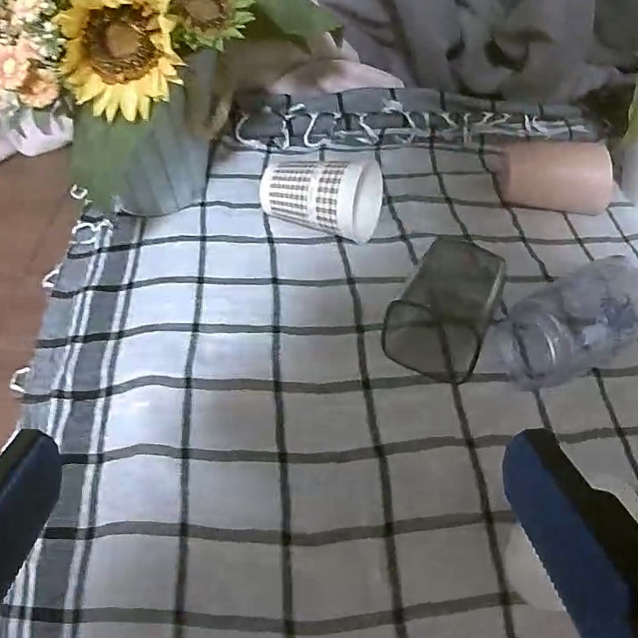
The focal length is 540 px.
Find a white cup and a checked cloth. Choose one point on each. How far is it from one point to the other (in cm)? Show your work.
White cup: at (338, 198), depth ≈ 42.4 cm
Checked cloth: at (266, 577), depth ≈ 26.2 cm
Offset across the image ≈ 23.4 cm
Depth offset = 42.4 − 26.2 = 16.2 cm
Distance = √(offset across the image² + depth offset²) = √(23.4² + 16.2²) = 28.5 cm
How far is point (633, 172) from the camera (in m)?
0.485
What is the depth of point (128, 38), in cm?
32.5
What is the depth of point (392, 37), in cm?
58.2
